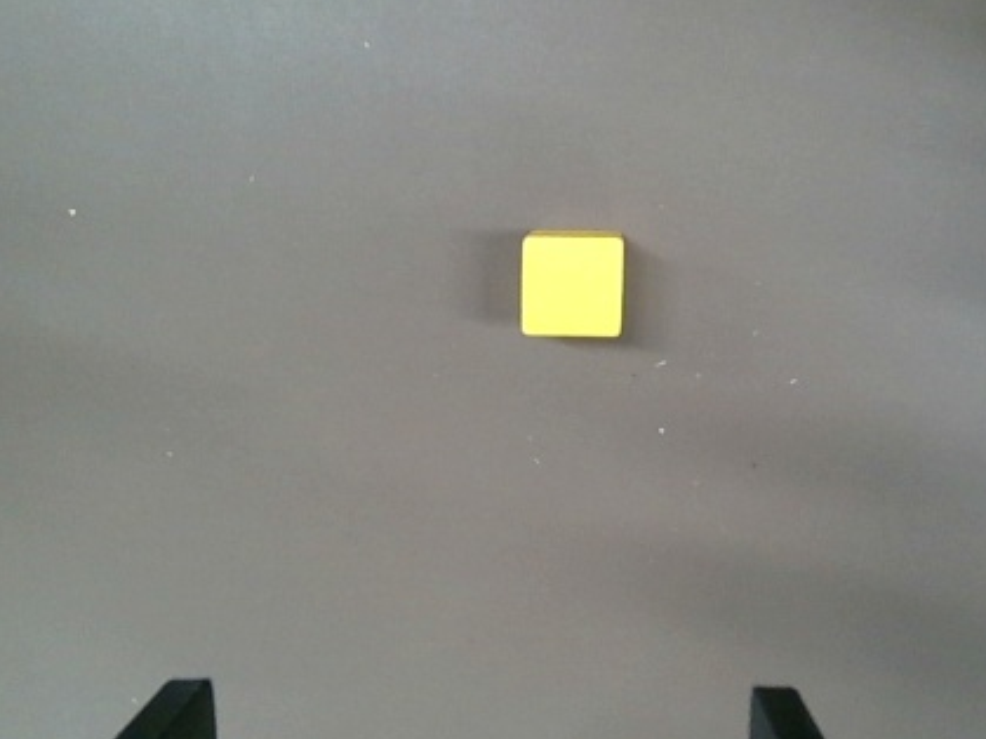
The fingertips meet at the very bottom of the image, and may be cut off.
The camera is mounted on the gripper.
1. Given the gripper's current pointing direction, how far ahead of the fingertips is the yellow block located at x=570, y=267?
In the pointing direction, the distance still to close between the jaws and the yellow block located at x=570, y=267 is 0.302 metres.
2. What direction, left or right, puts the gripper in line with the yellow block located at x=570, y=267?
Relative to the end effector, the yellow block located at x=570, y=267 falls on the right.
